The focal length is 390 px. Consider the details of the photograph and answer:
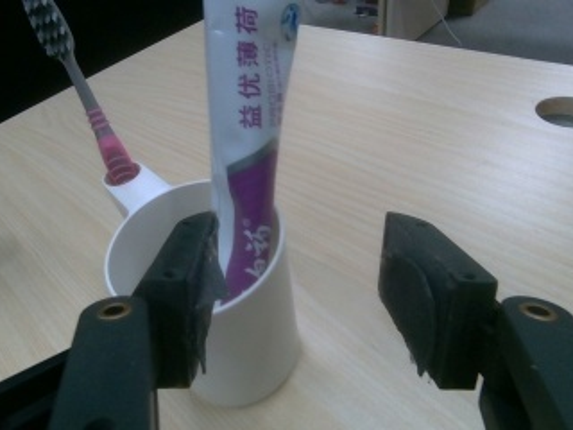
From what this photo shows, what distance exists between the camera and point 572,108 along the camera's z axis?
35.8 centimetres

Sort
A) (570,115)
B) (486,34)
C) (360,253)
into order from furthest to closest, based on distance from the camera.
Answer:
(486,34) > (570,115) > (360,253)

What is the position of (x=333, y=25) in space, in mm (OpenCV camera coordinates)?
(264, -1066, 2206)

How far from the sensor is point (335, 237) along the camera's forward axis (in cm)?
27.9

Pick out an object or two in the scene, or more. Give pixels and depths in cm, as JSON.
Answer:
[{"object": "toothbrush", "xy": [86, 99], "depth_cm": 18.0}, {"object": "white cup", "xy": [244, 303], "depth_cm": 14.1}]

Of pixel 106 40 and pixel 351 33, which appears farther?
pixel 106 40

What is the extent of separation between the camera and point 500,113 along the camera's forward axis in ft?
1.164

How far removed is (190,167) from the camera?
35.8 centimetres

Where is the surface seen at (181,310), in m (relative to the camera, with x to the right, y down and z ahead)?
(-0.019, 0.017, 0.070)

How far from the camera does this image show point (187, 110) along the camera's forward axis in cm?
43.4

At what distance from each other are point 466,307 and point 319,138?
305 millimetres

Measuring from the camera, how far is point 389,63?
1.468 feet

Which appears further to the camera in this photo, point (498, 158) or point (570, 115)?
point (570, 115)

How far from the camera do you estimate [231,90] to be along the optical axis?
149mm

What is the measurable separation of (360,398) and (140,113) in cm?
38.4

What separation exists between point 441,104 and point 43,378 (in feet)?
1.281

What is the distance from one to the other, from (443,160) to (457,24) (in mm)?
2116

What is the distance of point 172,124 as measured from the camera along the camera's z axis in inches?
16.46
